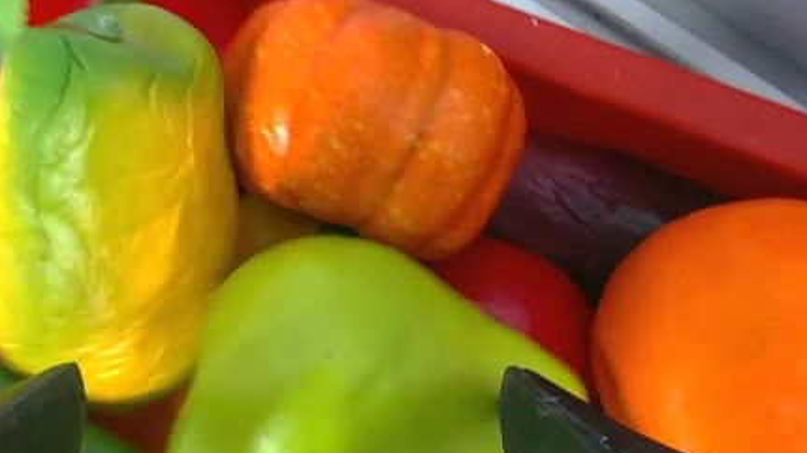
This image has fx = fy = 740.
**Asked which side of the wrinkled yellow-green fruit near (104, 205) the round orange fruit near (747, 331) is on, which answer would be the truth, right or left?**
right

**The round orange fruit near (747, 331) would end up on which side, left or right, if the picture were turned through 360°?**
right

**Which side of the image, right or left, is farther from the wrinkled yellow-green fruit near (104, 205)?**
right

